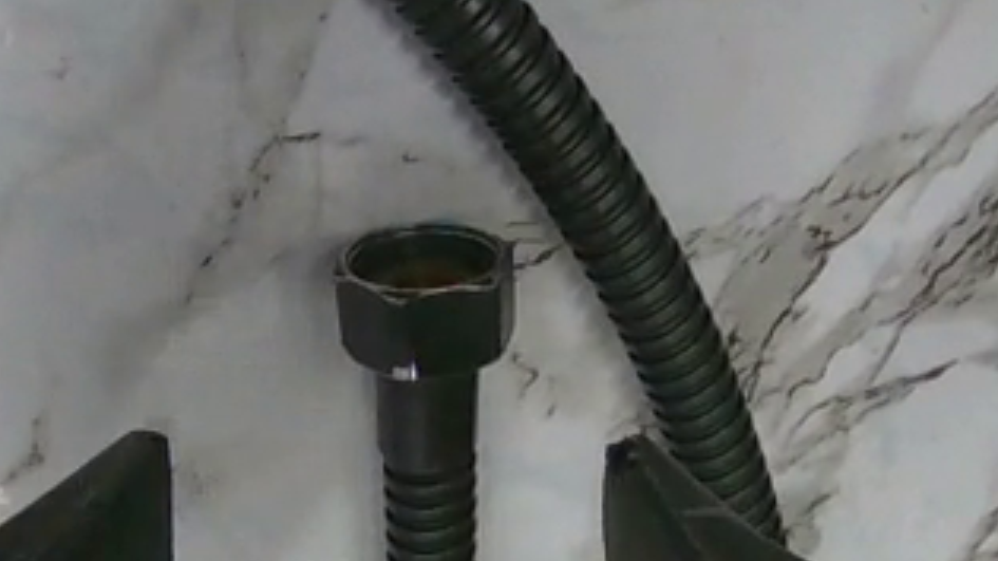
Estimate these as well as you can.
1. How wide does the hand have to open to take the nut near (422, 290)?
2.3 cm.
2. Estimate depth: the nut near (422, 290).
15.5 cm.
